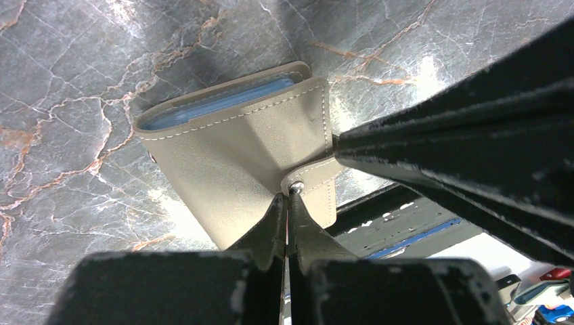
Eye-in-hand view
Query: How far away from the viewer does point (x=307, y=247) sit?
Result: roughly 81 mm
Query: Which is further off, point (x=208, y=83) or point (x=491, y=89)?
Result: point (x=208, y=83)
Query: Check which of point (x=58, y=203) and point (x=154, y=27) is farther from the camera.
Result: point (x=58, y=203)
